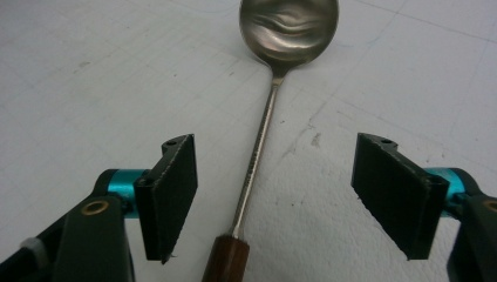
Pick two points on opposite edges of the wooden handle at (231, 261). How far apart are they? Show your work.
Physical size ≈ 1.5 cm
Opposite edges: (210, 257), (244, 265)
Size in the image = √((244 - 210)² + (265 - 257)²) = 35 px
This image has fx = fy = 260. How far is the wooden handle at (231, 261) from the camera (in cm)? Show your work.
Distance = focal length · physical size / size in the image = 260 · 1.5 / 35 = 11.1 cm
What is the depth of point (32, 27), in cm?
25.1
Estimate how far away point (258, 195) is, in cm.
13.9
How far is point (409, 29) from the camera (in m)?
0.21
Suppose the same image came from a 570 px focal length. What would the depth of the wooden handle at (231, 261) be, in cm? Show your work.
Distance = focal length · physical size / size in the image = 570 · 1.5 / 35 = 24.4 cm
